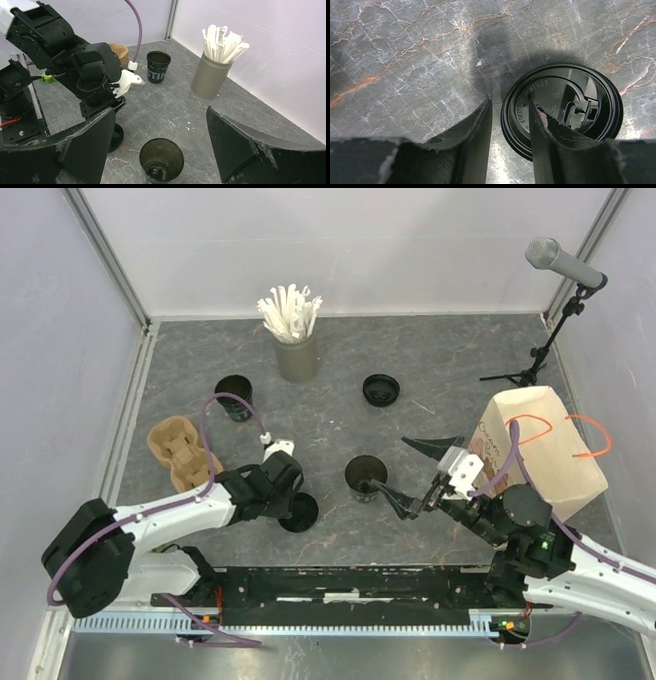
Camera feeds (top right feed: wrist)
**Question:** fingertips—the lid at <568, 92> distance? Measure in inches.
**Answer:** The lid at <568, 92> is 1.9 inches away.

